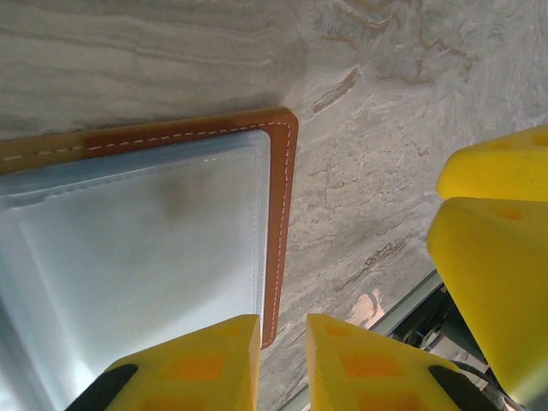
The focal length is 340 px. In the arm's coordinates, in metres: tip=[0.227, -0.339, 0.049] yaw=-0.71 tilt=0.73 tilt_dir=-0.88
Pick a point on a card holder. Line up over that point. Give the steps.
Card holder: pixel (172, 232)
Where the gripper would land: (222, 274)
Gap right in the image ≈ -0.014 m
Gap up in the image ≈ 0.024 m
Image right, in the arm's axes = (cos(yaw), sin(yaw)) = (cos(-0.71), sin(-0.71)) = (0.758, -0.652)
Image up, in the arm's axes = (-sin(yaw), cos(yaw)) = (0.652, 0.758)
Move = gap right · image right + gap up · image up = -0.014 · (0.758, -0.652) + 0.024 · (0.652, 0.758) = (0.005, 0.027) m
Goal = tip + move = (0.227, -0.339) + (0.005, 0.027) = (0.232, -0.312) m
Distance to move = √(0.005² + 0.027²) = 0.027 m
Lined up to begin with (within 0.02 m)? 0.027 ≥ 0.02, so no
